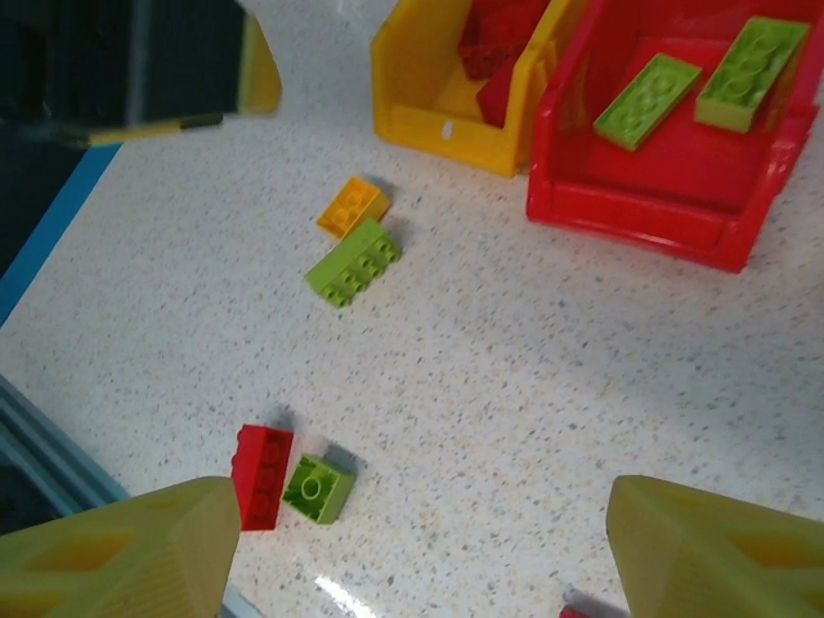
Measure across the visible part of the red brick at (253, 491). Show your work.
True size ≈ 6.3 cm
Endpoints: (245, 531), (267, 426)
Size in pixels = sqrt((267 - 245)^2 + (531 - 426)^2) = 107 px
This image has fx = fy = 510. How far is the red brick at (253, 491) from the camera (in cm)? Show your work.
Depth = focal length * true size / size in pixels = 510 * 6.3 / 107 = 30.0 cm
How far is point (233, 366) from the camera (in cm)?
38.9
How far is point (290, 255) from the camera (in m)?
0.407
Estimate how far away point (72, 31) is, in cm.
14.4
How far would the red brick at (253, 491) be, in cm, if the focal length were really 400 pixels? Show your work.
Depth = focal length * true size / size in pixels = 400 * 6.3 / 107 = 23.6 cm
